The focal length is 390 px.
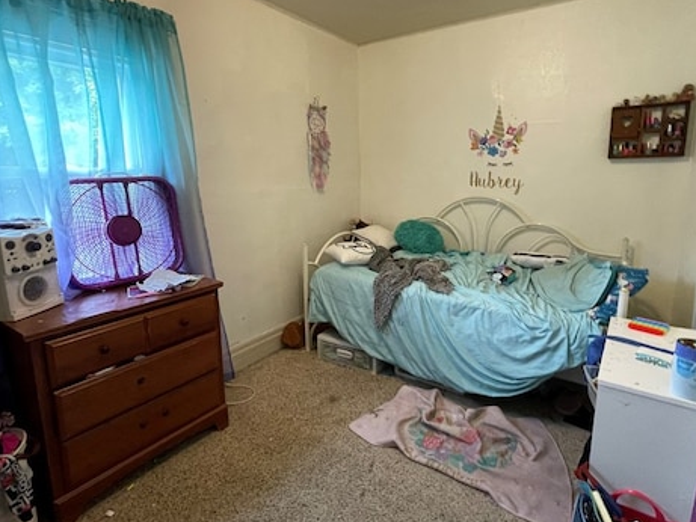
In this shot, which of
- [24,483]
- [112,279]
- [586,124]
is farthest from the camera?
[586,124]

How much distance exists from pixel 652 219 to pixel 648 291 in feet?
1.49

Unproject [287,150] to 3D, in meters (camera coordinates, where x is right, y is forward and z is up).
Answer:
(-0.42, 2.78, 0.80)

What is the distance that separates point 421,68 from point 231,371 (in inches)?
101

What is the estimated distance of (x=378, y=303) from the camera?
7.71 ft

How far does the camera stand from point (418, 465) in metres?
1.81

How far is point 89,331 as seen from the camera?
153cm

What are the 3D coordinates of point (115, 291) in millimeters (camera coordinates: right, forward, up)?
(-1022, 1825, -127)

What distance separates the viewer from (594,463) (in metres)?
1.32

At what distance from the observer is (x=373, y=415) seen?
2149 mm

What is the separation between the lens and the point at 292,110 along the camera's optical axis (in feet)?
9.06

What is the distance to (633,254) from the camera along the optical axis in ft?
7.78

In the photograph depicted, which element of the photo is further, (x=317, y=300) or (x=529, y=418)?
(x=317, y=300)

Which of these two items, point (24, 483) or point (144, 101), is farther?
point (144, 101)

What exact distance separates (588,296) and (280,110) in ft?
7.24

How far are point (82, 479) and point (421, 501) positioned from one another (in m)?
1.30

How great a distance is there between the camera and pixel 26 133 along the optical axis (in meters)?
1.55

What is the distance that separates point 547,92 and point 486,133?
0.46m

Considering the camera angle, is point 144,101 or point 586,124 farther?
point 586,124

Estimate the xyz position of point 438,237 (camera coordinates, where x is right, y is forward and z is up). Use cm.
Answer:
(71, 299, 19)

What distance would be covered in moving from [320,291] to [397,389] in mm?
798

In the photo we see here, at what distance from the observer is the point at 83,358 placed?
1.52m

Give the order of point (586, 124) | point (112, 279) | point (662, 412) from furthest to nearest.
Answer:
point (586, 124)
point (112, 279)
point (662, 412)
